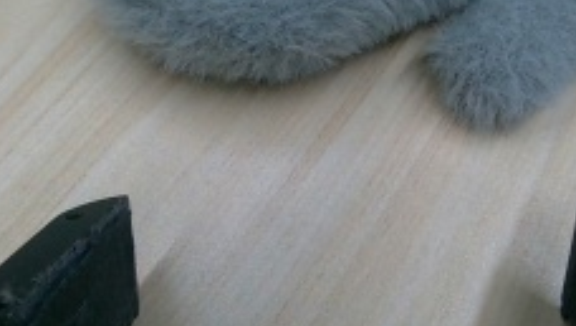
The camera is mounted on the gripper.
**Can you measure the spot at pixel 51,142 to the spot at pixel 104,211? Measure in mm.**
Approx. 49 mm

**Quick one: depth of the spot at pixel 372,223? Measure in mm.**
Approx. 112 mm

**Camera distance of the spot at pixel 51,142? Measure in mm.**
Approx. 124 mm

